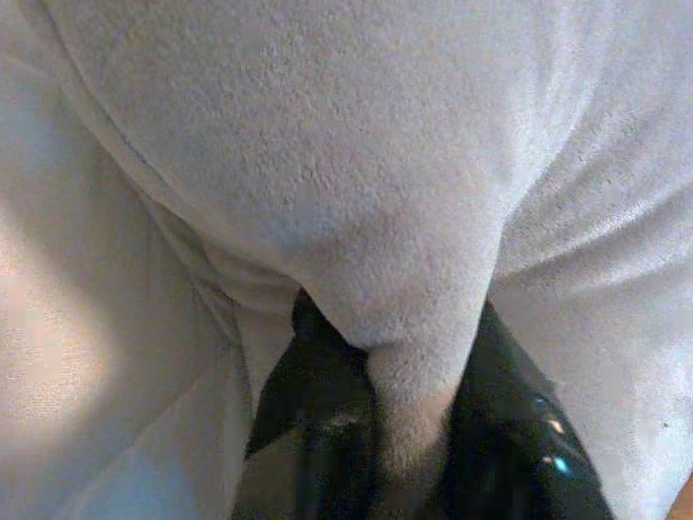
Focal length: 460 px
whether the spot at 614,385 is farther from the viewer than the spot at 530,365
A: No
B: Yes
B: Yes
how much further back is the spot at 632,222 compared to the spot at 390,166
A: 0.024 metres
B: 0.046 metres
C: 0.013 metres
B: 0.046 metres
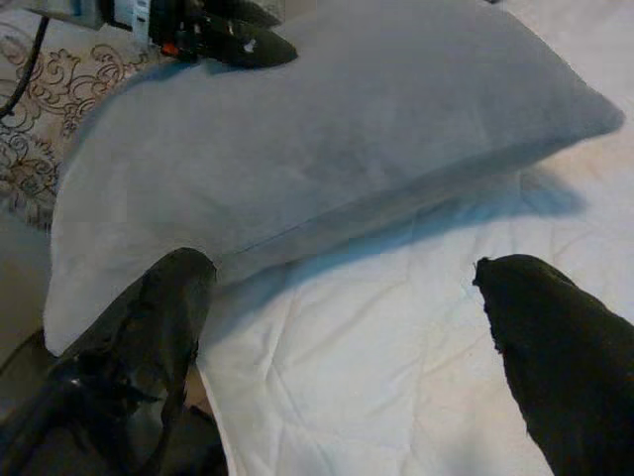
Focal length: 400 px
whether the spot at 452,174 is farther from the viewer than the spot at 592,299
A: Yes
B: No
A: Yes
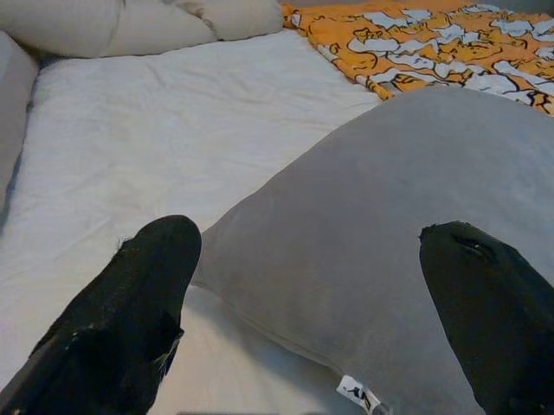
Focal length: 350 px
whether the spot at 367,188 is farther from the viewer than the spot at 102,149
A: No
B: Yes
A: No
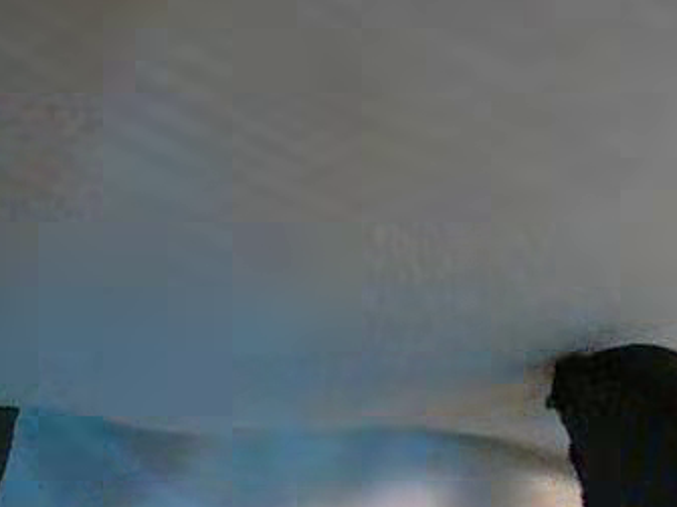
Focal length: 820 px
whether the spot at 53,267 is farther from the viewer than the spot at 112,459
A: Yes
B: No
B: No
